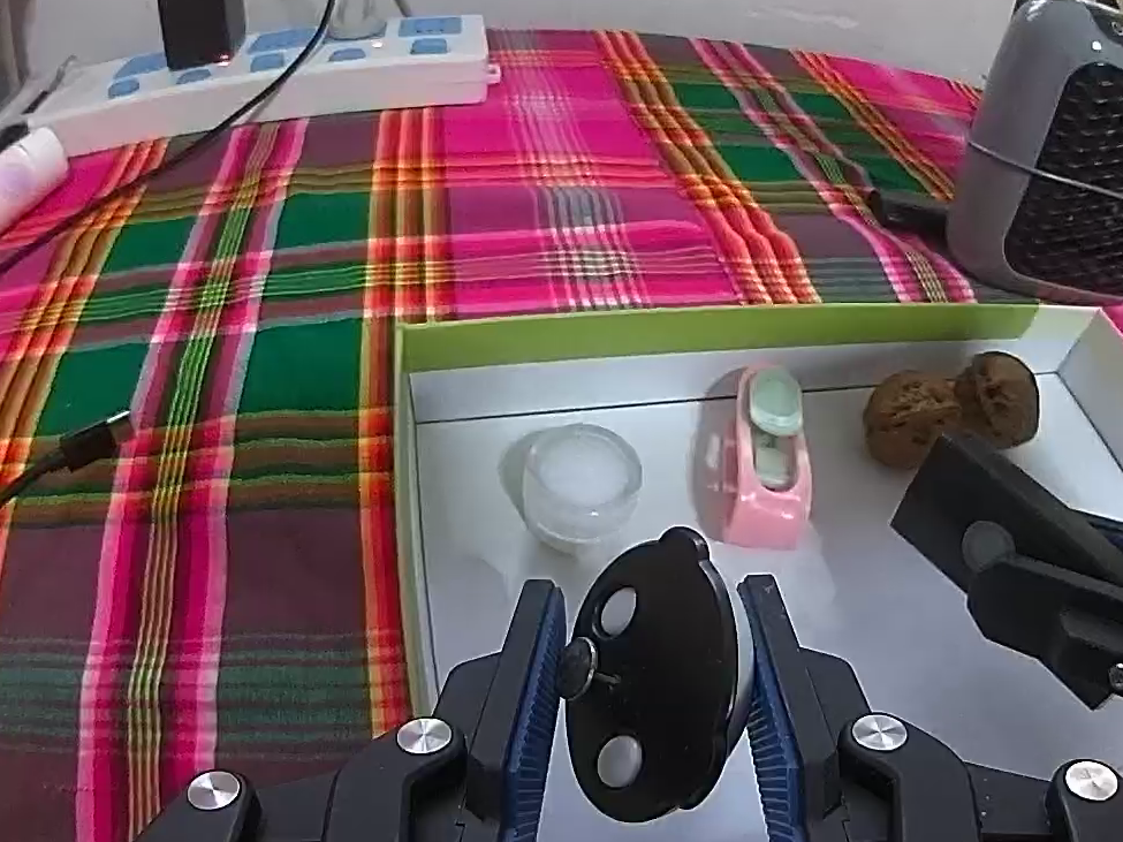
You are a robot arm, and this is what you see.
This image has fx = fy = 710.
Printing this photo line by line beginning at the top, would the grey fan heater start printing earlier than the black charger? no
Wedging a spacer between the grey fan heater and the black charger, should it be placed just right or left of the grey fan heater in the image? left
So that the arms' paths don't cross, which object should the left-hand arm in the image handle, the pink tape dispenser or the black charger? the black charger
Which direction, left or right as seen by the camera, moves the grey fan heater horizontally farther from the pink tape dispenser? right
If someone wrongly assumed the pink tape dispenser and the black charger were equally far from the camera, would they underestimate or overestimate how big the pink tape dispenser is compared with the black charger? overestimate
